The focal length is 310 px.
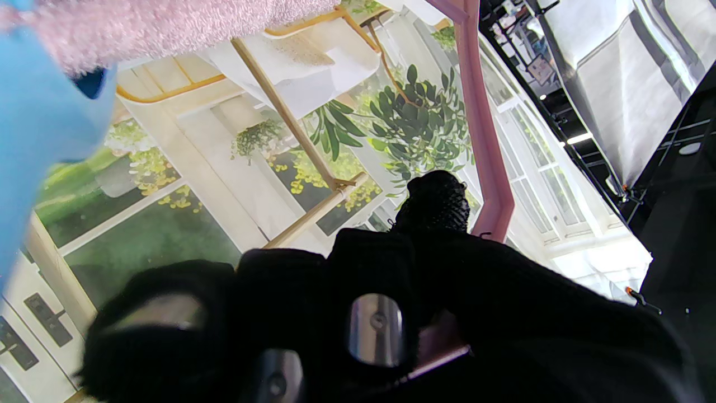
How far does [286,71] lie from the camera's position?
0.636 m

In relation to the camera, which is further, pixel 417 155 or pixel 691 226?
pixel 691 226

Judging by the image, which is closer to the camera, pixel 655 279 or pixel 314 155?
pixel 314 155

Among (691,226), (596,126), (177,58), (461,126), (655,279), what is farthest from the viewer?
(691,226)

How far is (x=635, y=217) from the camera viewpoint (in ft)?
10.387

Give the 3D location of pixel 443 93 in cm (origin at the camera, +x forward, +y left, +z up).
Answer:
(76.7, -24.5, 27.5)

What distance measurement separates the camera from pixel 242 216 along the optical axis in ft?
1.678

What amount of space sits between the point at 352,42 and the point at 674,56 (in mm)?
1797

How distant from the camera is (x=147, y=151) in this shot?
1.588ft

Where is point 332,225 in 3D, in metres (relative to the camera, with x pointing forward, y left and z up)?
(0.574, 0.026, -0.042)

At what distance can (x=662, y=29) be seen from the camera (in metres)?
1.447

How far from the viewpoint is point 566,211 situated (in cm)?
87.0

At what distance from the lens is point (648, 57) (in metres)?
1.384

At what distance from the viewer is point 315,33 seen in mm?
675

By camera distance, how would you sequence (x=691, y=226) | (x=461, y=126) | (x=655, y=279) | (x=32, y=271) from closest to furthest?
(x=32, y=271)
(x=461, y=126)
(x=655, y=279)
(x=691, y=226)

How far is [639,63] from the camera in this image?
1361 millimetres

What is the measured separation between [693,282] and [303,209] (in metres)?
3.151

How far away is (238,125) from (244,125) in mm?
11

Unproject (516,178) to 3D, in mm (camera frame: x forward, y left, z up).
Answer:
(824, -460, 66)

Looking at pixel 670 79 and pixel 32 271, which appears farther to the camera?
pixel 670 79

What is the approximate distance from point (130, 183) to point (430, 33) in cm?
74.6

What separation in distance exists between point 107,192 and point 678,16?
2490mm

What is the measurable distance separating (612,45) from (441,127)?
1.187m
